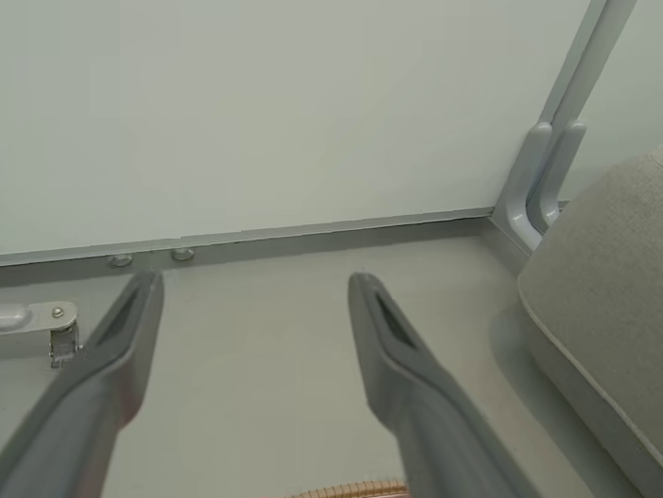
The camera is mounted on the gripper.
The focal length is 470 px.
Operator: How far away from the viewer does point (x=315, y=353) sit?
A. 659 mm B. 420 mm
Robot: A. 659 mm
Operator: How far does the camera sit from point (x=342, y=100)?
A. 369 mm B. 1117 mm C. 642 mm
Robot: C. 642 mm
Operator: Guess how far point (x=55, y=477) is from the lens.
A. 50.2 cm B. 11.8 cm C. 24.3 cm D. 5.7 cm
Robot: D. 5.7 cm
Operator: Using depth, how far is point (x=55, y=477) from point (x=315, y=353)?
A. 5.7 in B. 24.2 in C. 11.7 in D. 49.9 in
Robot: B. 24.2 in
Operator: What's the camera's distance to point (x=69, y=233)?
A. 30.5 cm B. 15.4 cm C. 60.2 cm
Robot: C. 60.2 cm
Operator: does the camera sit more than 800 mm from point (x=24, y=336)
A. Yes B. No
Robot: B. No
